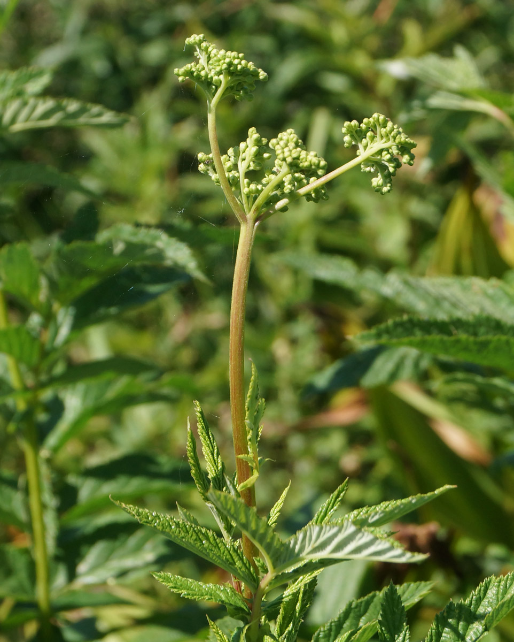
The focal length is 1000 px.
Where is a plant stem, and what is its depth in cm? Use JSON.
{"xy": [239, 369], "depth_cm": 29.3}
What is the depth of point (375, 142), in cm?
31.1
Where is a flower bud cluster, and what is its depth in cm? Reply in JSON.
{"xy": [275, 176], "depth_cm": 29.8}
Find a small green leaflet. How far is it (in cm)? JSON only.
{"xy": [197, 542], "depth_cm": 28.7}
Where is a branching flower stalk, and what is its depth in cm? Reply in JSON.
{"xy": [271, 192], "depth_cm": 30.1}
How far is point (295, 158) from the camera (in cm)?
29.8
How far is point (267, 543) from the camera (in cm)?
28.2
